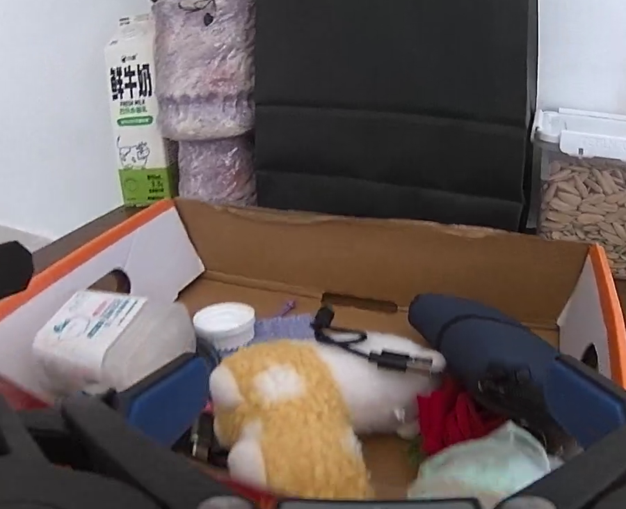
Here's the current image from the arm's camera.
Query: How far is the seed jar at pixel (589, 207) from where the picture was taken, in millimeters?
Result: 376
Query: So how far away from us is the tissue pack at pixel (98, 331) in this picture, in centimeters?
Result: 26.4
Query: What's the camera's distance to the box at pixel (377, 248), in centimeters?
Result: 36.7
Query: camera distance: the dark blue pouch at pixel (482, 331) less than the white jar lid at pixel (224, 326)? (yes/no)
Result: Yes.
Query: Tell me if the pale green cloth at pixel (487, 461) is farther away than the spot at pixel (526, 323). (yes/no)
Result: No.
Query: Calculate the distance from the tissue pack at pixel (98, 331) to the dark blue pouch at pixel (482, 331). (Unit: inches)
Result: 8.0
